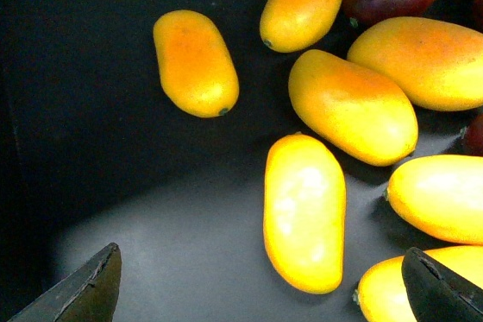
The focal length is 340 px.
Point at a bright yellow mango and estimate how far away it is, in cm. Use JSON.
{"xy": [304, 213], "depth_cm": 23.7}
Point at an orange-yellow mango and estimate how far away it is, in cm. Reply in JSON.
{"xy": [352, 103], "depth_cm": 25.6}
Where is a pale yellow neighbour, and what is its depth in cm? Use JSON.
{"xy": [454, 195], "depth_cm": 22.1}
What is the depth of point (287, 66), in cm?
32.4
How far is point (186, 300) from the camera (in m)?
0.274
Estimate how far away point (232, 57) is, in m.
0.335
